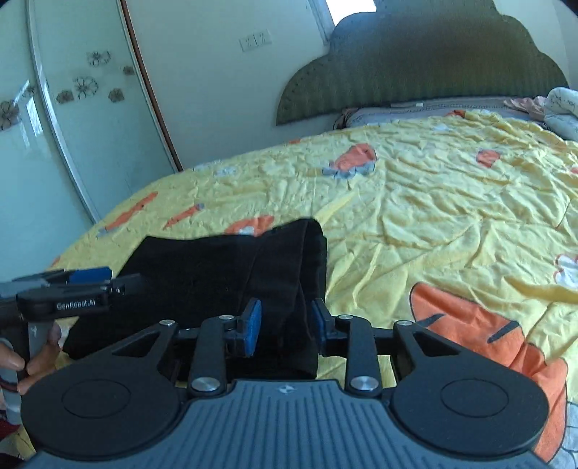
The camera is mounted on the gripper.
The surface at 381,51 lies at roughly 1094 mm from the camera.
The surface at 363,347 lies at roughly 74 mm from the camera.
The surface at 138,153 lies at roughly 1338 mm from the camera.
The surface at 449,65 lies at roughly 1041 mm from the camera.
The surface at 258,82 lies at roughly 1342 mm from the camera.
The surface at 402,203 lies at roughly 311 mm from the camera.
